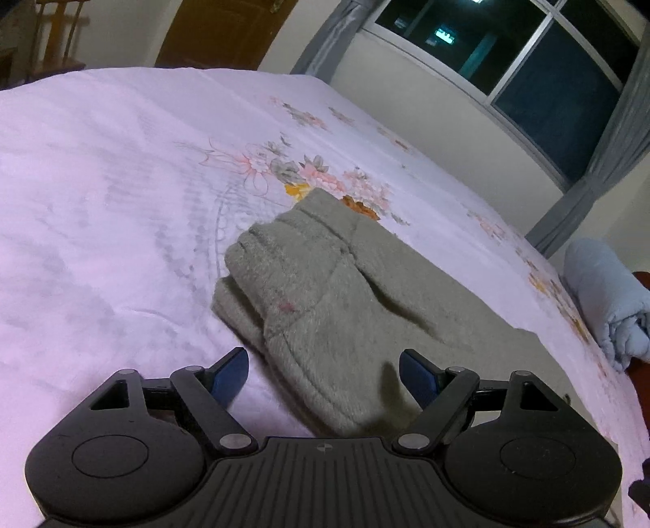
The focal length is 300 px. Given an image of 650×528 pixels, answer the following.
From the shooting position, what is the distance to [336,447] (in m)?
0.061

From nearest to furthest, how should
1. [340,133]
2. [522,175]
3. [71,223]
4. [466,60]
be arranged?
[71,223] < [340,133] < [466,60] < [522,175]

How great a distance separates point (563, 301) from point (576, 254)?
0.517 metres

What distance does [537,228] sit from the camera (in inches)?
60.99

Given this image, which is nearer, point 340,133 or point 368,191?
point 368,191

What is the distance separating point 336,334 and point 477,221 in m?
0.662

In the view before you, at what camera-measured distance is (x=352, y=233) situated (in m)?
0.202

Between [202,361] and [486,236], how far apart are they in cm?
65.0

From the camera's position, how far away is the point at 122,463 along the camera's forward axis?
0.044 m

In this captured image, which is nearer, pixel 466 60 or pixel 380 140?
pixel 380 140

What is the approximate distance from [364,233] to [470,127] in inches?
63.77

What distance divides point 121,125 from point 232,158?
0.389ft

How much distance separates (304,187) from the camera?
31.0 centimetres

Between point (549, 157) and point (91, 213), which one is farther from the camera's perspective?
point (549, 157)

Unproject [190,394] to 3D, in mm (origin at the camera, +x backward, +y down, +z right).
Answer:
(-80, 33, -40)

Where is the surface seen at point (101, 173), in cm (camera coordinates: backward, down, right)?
(-15.6, -7.4, -15.4)

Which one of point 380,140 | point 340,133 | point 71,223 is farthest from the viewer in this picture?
point 380,140

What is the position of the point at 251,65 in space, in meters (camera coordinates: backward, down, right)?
(-1.402, -1.260, -0.437)

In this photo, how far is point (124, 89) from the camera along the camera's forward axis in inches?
9.60

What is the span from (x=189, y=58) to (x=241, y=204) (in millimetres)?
1974

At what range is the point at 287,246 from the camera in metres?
0.149

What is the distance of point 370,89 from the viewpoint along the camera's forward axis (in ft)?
4.550

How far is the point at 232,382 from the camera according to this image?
113 mm
